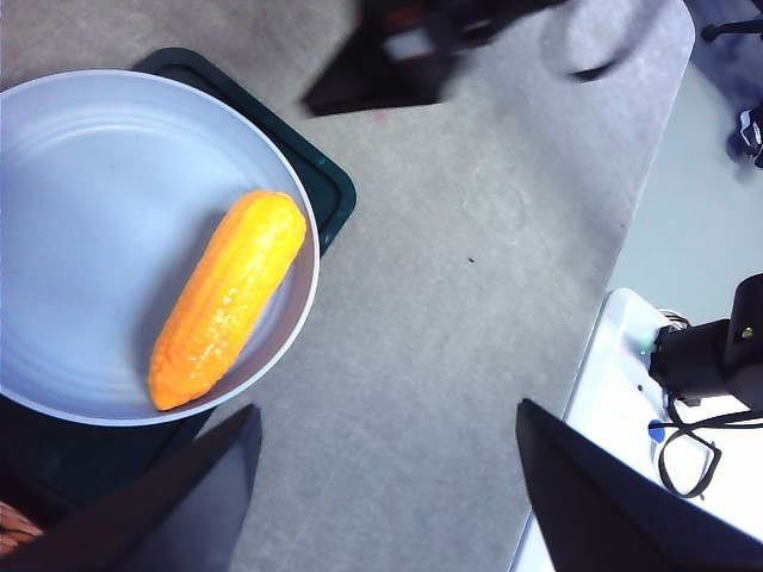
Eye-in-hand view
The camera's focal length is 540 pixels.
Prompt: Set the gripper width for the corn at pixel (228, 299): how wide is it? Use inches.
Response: About 1.7 inches

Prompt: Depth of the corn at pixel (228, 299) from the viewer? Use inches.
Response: About 11.5 inches

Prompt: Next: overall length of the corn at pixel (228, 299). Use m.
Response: About 0.138 metres

